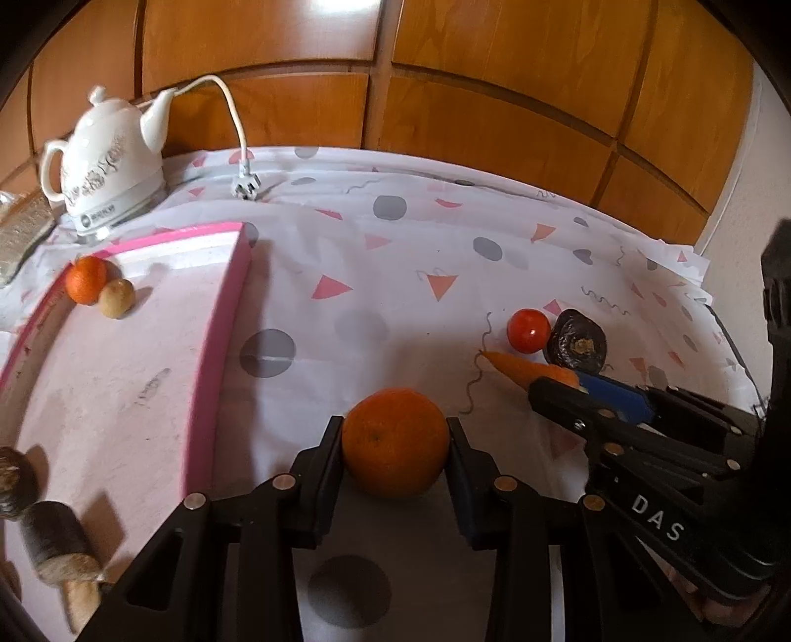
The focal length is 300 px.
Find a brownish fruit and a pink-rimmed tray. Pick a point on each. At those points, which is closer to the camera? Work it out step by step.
Brownish fruit: pixel (394, 437), depth ≈ 9.3 cm
Pink-rimmed tray: pixel (133, 386), depth ≈ 11.7 cm
Compare the depths: 9.3 < 11.7
Closer to the camera: brownish fruit
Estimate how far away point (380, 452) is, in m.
0.09
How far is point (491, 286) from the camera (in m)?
0.23
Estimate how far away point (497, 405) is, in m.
0.15
